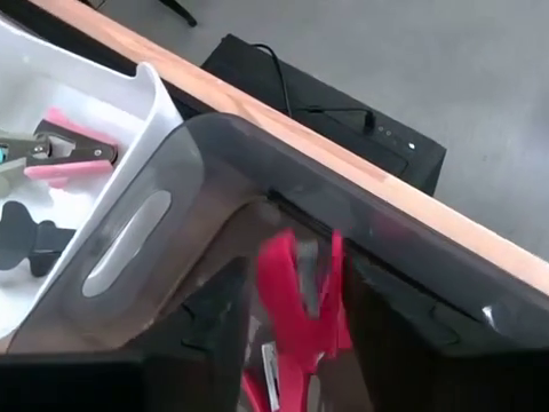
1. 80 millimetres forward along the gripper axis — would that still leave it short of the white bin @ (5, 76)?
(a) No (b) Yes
(b) Yes
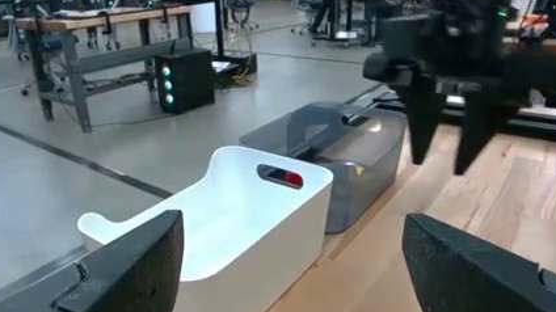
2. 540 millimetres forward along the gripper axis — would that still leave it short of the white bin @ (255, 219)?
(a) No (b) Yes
(a) No
